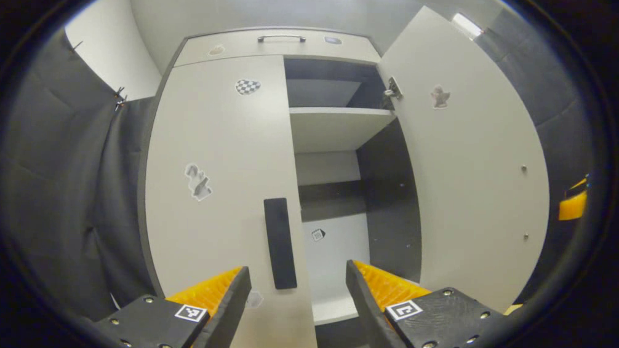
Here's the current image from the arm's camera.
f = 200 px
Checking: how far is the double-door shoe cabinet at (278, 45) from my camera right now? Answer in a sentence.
It's roughly 385mm from the lens.
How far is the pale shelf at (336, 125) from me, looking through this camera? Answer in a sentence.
Its depth is about 450mm.
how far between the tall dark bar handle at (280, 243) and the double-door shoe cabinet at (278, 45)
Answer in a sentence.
It's about 485mm.
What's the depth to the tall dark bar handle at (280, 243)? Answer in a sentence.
I'd estimate 241mm.
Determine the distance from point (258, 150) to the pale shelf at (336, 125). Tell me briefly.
Around 225mm.
